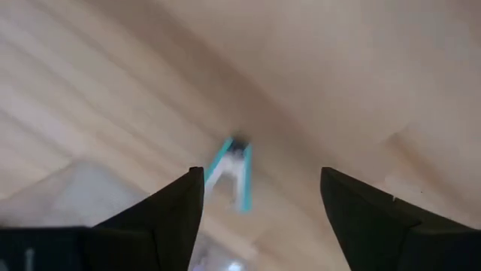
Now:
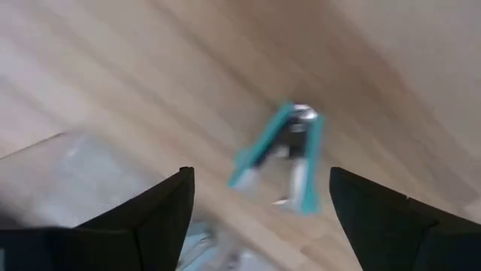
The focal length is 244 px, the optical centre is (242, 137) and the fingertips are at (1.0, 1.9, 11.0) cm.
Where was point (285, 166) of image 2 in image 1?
[231, 179]
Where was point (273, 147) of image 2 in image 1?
[224, 166]
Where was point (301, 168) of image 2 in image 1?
[241, 181]
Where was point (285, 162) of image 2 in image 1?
[231, 176]
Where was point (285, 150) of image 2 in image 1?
[231, 168]
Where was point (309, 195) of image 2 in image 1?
[245, 197]
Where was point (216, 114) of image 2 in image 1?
[180, 146]
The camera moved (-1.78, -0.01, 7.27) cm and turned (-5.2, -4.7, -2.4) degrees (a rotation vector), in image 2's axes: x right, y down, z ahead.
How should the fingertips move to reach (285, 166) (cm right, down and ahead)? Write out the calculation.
In image 1: (231, 179)
Lens distortion: small
Without the rotation = (231, 179) rotated by (5.2, 4.7, 2.4) degrees = (250, 156)
Disparity in x = 250 − 285 = -35 px
Pixels from centre = 250 − 242 = 8 px
Depth = (focal length × move right − pixels from centre × move ahead) / disparity = (244 × (-1.78) − 8 × 7.27) / (-35) = (-434.32 − 58.16) / (-35) = -492.48 / (-35) = 14.1 cm
Right of the camera = (x − centre x) × depth / focal length = (285 − 242) × 14.1 / 244 = 2.5 cm
Down from the camera = (y − centre y) × depth / focal length = (166 − 137) × 14.1 / 244 = 1.7 cm
Offset = (right, down, depth) − fingertips = (2.5, 1.7, 14.1) − (1.0, 1.9, 11.0) = (1.5, -0.2, 3.1) cm
If I closed now, would that point be between the fingertips? no
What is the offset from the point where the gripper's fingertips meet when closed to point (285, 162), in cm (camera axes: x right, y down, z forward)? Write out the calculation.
In image 1: (231, 176)
Lens distortion: small
Without the rotation = (231, 176) rotated by (5.2, 4.7, 2.4) degrees = (250, 153)
Disparity in x = 250 − 285 = -35 px
Pixels from centre = 250 − 242 = 8 px
Depth = (focal length × move right − pixels from centre × move ahead) / disparity = (244 × (-1.78) − 8 × 7.27) / (-35) = (-434.32 − 58.16) / (-35) = -492.48 / (-35) = 14.1 cm
Right of the camera = (x − centre x) × depth / focal length = (285 − 242) × 14.1 / 244 = 2.5 cm
Down from the camera = (y − centre y) × depth / focal length = (162 − 137) × 14.1 / 244 = 1.4 cm
Offset = (right, down, depth) − fingertips = (2.5, 1.4, 14.1) − (1.0, 1.9, 11.0) = (1.5, -0.5, 3.1) cm
If I closed now, would that point be between the fingertips? no
